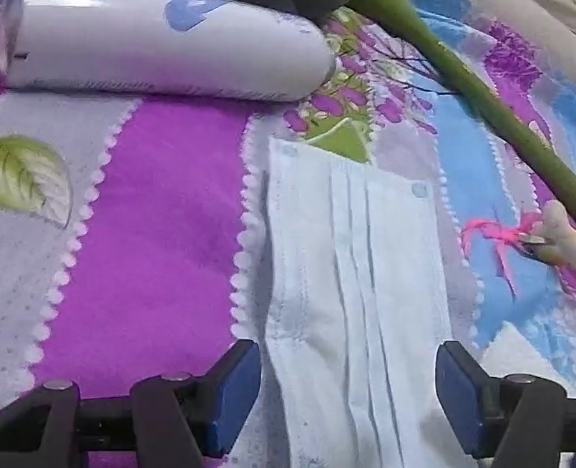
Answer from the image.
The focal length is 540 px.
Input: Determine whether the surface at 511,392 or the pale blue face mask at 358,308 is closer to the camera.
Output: That would be the surface at 511,392.
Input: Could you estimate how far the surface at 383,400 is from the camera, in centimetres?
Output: It's roughly 20.1 centimetres from the lens.
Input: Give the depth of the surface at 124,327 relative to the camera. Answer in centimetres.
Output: It's about 17.6 centimetres away.
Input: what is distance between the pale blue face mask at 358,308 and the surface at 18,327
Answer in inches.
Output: Estimated: 5.4 inches.
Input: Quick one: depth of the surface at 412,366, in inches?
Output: Roughly 8.7 inches.
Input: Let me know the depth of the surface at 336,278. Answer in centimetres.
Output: About 23.5 centimetres from the camera.
